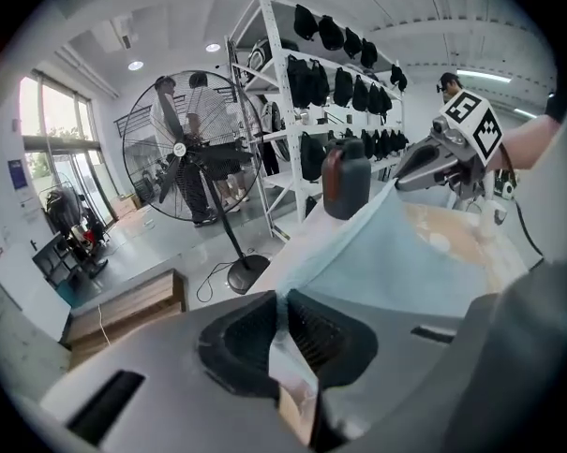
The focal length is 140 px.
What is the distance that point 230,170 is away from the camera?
704 mm

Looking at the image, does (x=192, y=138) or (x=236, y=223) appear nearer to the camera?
(x=192, y=138)

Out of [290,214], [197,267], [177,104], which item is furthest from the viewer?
[290,214]

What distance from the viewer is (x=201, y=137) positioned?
57.9 centimetres

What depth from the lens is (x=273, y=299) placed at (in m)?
0.099

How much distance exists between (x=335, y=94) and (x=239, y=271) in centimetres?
153.4

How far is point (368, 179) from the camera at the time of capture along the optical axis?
34.0 cm

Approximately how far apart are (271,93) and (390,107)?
43.98 inches

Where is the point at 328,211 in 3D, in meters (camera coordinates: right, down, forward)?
(0.133, -0.045, 0.409)

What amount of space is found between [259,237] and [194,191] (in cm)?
101.3

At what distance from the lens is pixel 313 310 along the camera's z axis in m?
0.075

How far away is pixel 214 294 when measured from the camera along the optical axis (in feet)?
3.608

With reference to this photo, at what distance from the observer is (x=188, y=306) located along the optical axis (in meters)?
1.001

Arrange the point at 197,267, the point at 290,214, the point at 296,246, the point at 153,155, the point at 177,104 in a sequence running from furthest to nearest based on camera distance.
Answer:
the point at 290,214 > the point at 197,267 > the point at 153,155 > the point at 177,104 > the point at 296,246

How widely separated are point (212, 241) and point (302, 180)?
1.015 m

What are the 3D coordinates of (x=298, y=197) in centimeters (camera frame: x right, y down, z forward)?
(9.1, -17.7, 83.8)

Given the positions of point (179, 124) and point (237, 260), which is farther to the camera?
point (237, 260)

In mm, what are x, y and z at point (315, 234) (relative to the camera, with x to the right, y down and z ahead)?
(83, 21, 366)

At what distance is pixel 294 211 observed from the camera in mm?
1745

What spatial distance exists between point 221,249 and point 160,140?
109.4cm

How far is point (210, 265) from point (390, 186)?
61.79 inches

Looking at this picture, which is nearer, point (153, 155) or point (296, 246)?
point (296, 246)

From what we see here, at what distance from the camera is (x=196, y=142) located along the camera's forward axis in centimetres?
56.9
